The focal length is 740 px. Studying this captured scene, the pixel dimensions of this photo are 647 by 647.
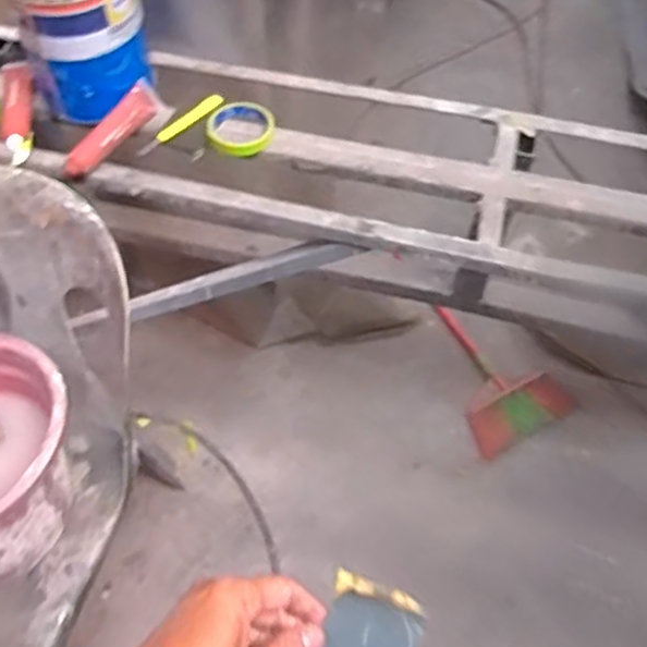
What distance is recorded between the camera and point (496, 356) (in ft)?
6.07

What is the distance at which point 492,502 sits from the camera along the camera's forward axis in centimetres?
162.4

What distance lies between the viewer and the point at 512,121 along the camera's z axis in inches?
40.48

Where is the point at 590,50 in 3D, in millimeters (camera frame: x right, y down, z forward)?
(948, -982, 2530)

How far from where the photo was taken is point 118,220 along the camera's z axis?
4.916 ft

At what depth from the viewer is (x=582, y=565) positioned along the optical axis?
1572 millimetres

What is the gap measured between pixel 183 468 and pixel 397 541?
457mm

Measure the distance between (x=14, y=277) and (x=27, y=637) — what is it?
18.37 inches

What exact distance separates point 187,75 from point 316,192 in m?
0.49

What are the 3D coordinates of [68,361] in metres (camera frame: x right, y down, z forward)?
(-0.409, 0.049, 1.193)

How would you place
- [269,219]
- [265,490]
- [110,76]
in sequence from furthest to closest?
[265,490] > [110,76] > [269,219]

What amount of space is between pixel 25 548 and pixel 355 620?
26.23 inches

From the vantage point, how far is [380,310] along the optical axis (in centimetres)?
182.8

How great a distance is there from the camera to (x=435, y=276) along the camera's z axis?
1376mm

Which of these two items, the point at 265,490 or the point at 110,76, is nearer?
the point at 110,76

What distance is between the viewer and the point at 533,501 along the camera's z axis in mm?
1630

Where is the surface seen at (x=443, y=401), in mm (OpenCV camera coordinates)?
(263, 152, 1717)

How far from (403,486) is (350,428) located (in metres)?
0.16

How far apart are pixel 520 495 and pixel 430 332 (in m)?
0.40

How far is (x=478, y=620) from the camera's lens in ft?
5.01

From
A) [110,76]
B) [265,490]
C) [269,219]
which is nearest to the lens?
[269,219]

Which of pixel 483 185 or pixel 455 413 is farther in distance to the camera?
pixel 455 413
